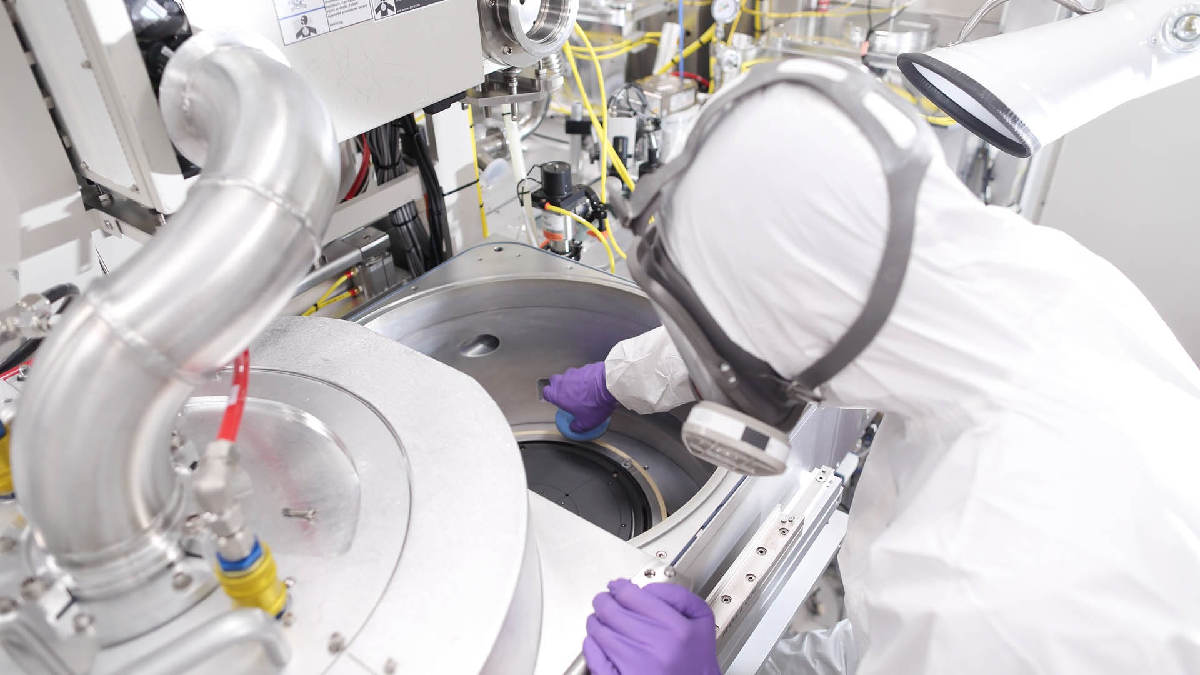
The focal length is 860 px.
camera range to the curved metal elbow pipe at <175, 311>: 0.540 m
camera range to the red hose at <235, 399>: 0.635 m
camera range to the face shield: 0.711 m
